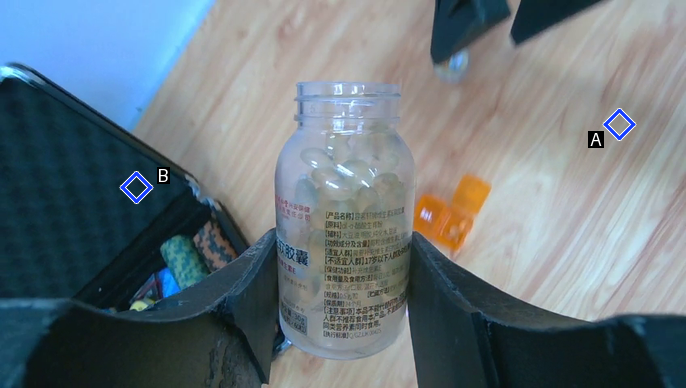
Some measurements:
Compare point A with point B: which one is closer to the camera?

point A

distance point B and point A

Best guess: 52.4 centimeters.

